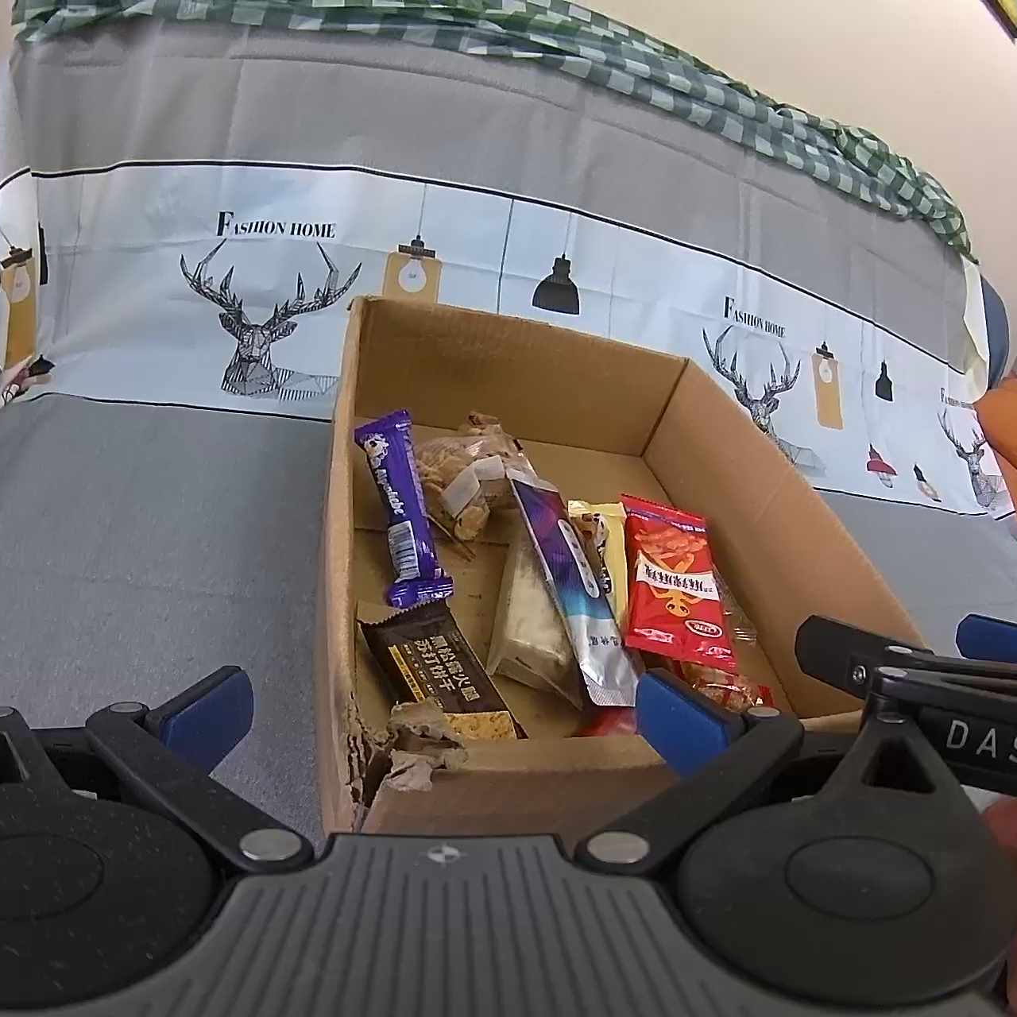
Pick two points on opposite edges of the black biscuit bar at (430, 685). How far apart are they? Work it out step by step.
Actual span ≈ 4.3 cm
Edges: (399, 704), (476, 658)
Apparent span = √((476 − 399)² + (704 − 658)²) = 90 px
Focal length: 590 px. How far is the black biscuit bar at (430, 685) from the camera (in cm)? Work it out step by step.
Depth = focal length × actual span ÷ apparent span = 590 × 4.3 ÷ 90 = 28.2 cm
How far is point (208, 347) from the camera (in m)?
0.543
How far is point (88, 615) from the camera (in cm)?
29.3
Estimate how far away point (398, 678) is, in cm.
26.6
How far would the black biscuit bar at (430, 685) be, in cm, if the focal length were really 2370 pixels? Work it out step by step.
Depth = focal length × actual span ÷ apparent span = 2370 × 4.3 ÷ 90 = 113.2 cm
